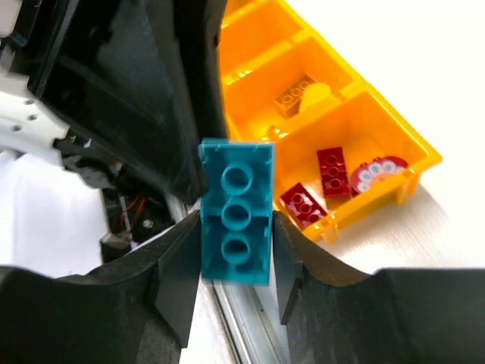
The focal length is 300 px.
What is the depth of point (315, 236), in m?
0.281
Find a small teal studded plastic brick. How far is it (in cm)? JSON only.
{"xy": [236, 205], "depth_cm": 12.7}
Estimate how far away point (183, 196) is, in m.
0.127
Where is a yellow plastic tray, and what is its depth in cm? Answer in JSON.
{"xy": [271, 52], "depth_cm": 39.8}
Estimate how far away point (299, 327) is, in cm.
6.2
